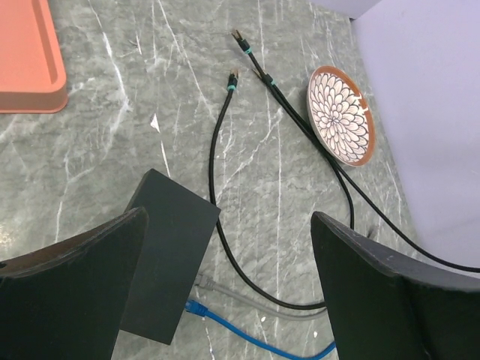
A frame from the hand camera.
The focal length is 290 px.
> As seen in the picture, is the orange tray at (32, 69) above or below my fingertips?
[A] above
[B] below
A
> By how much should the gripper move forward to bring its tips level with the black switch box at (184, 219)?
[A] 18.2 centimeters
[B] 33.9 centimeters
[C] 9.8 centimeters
C
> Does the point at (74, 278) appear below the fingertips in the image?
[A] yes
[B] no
A
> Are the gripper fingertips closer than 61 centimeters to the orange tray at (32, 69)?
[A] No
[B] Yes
B
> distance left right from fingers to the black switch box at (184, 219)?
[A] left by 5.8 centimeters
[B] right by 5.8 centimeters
A
